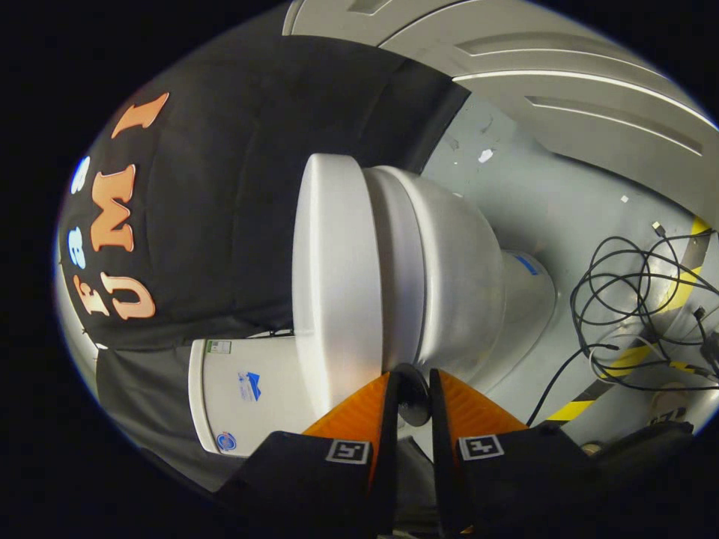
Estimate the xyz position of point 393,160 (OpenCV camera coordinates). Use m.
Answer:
(0.127, -0.553, 0.982)

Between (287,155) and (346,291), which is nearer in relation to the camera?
(346,291)

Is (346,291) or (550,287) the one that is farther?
(550,287)

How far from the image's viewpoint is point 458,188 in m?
0.794

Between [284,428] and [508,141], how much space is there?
3.502 ft

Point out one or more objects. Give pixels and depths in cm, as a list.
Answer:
- white tank [240, 397]: 43.3 cm

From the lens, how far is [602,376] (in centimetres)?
28.0

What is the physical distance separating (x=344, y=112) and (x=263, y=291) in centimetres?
107.7

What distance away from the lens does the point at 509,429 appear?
2.45 inches

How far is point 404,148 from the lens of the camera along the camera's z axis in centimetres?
94.7

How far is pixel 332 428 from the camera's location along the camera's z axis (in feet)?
0.278

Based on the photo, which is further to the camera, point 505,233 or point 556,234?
point 505,233

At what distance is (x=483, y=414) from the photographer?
0.257ft

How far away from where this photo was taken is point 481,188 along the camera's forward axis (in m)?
0.697

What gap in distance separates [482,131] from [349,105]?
0.501m

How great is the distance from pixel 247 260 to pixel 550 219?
1210mm

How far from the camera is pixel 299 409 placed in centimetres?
43.8

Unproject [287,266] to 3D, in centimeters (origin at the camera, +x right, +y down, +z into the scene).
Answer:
(-37.2, -1.8, 123.6)
